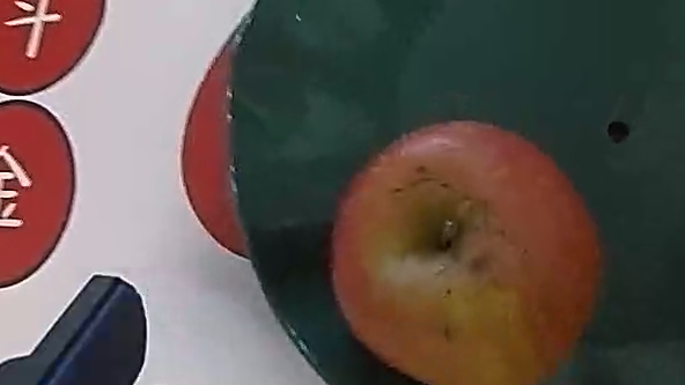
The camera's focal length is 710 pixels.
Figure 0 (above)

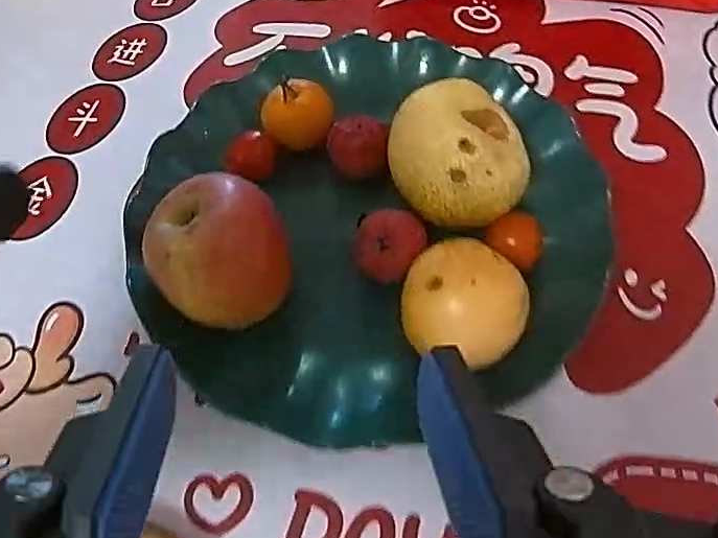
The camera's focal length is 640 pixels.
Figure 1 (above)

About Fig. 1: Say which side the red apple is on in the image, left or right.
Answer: left
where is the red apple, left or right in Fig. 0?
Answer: right
